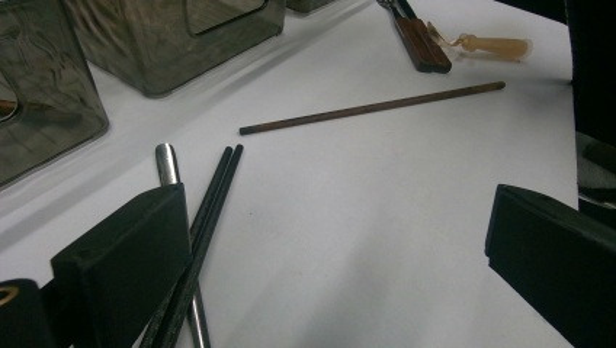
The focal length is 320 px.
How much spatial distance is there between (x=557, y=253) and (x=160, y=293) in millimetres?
88

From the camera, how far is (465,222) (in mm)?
179

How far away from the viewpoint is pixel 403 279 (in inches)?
5.89

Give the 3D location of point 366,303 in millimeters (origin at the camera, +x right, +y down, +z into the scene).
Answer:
(26, 57, 139)

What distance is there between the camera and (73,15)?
0.644 feet

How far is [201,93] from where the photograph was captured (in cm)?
21.6

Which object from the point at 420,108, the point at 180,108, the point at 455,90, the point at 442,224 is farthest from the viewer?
the point at 455,90

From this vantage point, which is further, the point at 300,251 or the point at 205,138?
the point at 205,138

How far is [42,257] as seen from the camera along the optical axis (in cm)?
13.0

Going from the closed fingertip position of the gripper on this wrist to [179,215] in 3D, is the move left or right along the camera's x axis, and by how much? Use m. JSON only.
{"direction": "left", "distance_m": 0.042}

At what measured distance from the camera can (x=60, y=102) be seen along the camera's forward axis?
15.1cm

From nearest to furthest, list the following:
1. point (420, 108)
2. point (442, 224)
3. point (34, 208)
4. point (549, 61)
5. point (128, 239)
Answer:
point (128, 239) < point (34, 208) < point (442, 224) < point (420, 108) < point (549, 61)

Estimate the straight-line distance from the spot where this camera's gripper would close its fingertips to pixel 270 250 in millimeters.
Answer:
53

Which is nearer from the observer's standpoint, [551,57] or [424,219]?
[424,219]

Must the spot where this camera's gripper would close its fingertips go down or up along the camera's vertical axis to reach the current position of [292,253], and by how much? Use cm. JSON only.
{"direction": "down", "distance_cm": 3.0}

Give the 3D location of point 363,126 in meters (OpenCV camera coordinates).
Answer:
(0.039, -0.033, 0.221)

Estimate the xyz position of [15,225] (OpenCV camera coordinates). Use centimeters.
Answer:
(-12.9, 2.2, 13.7)

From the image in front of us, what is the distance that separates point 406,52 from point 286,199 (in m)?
0.216

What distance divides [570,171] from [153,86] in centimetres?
29.2

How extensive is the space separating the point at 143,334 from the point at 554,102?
1.173 feet

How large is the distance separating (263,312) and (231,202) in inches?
2.28

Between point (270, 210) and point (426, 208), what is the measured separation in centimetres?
8.9

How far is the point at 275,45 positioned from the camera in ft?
0.901

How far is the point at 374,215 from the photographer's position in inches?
6.78

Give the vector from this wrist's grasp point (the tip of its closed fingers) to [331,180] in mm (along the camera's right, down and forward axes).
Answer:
(4, -4, 70)

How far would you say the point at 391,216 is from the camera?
6.81 inches

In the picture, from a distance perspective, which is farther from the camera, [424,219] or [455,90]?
[455,90]
